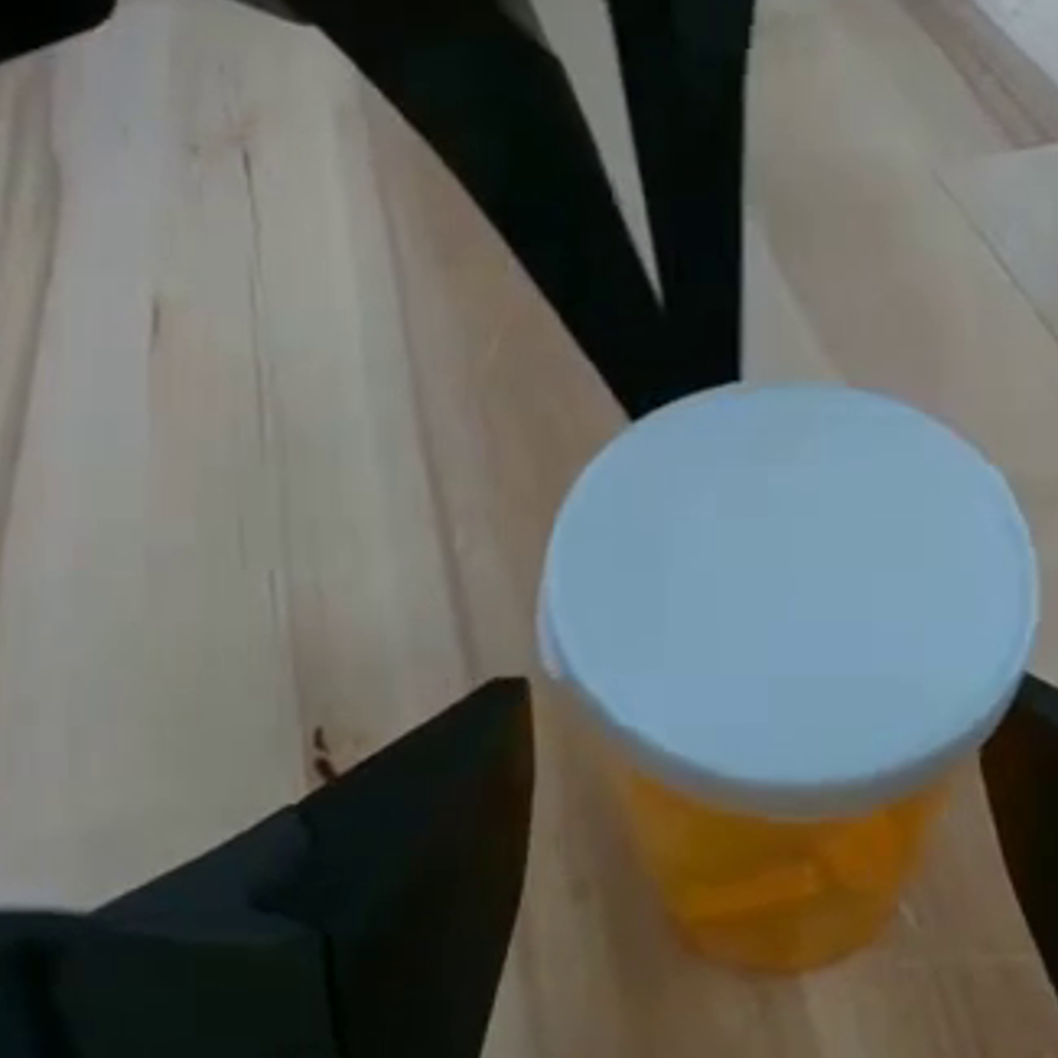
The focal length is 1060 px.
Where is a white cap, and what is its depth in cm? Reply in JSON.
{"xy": [789, 581], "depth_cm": 9.4}
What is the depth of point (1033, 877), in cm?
9.3
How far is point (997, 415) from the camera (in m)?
0.192
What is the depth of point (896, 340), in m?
0.206
